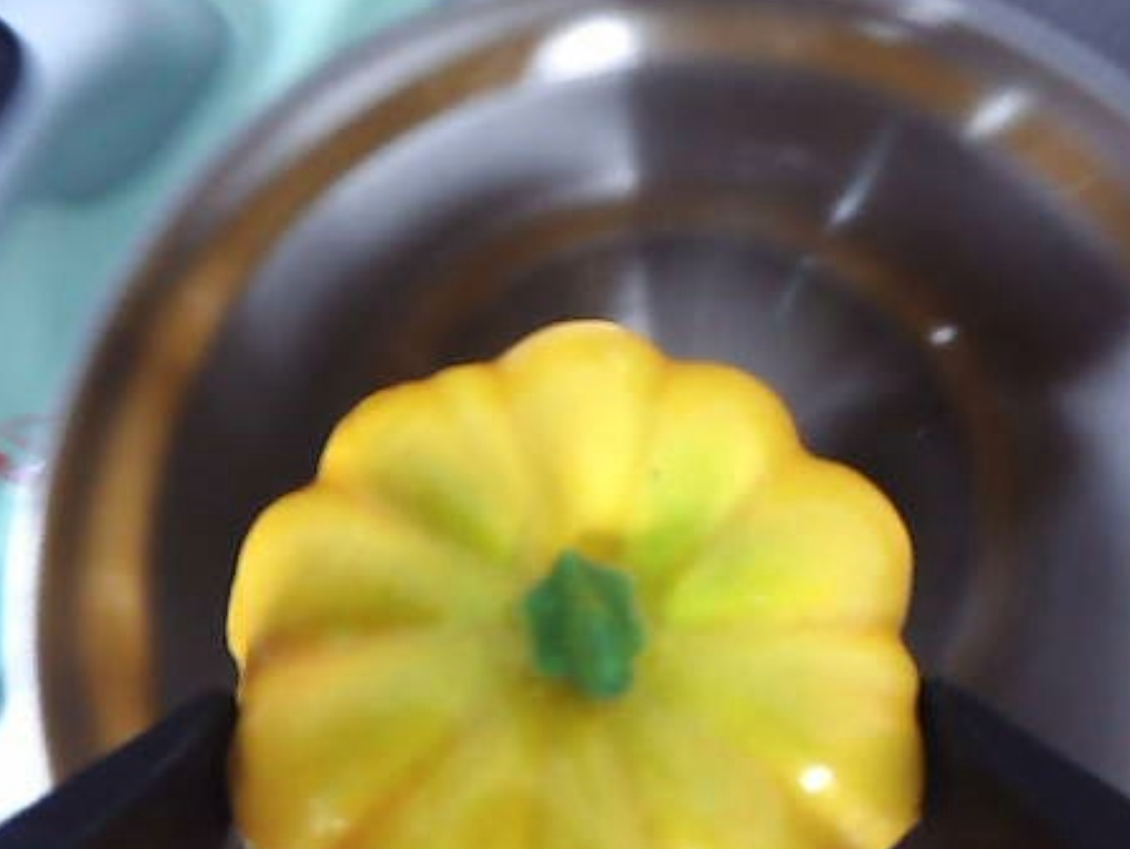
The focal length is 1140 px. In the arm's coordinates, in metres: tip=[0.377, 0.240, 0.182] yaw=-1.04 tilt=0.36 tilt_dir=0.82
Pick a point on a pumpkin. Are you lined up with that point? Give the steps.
Pumpkin: pixel (578, 695)
Where the gripper would land: (581, 724)
Offset right in the image ≈ 0.001 m
Offset up in the image ≈ 0.008 m
Image right, in the arm's axes = (cos(yaw), sin(yaw)) = (cos(-1.04), sin(-1.04)) = (0.506, -0.862)
Image up, in the arm's axes = (-sin(yaw), cos(yaw)) = (0.862, 0.506)
Move = offset right × image right + offset up × image up = 0.001 × (0.506, -0.862) + 0.008 × (0.862, 0.506) = (0.007, 0.003) m
Target = tip + move = (0.377, 0.240) + (0.007, 0.003) = (0.384, 0.243) m
Distance to move = √(0.007² + 0.003²) = 0.008 m
Lined up (within 0.02 m)? 0.008 < 0.02, so yes
